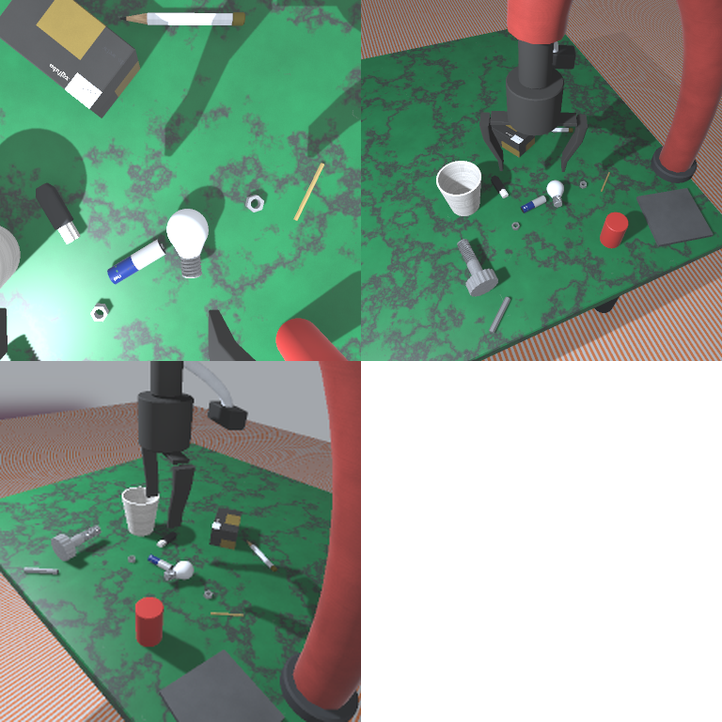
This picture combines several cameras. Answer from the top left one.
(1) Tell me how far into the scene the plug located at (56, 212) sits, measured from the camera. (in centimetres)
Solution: It's roughly 24.2 cm from the lens.
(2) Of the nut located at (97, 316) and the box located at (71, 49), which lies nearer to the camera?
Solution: The box, by the look of it.
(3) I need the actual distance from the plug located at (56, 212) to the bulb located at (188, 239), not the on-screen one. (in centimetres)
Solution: The distance is about 11.0 cm.
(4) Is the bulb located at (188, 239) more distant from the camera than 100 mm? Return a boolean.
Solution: true
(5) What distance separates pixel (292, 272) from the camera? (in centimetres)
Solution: I'd say 26.7 cm.
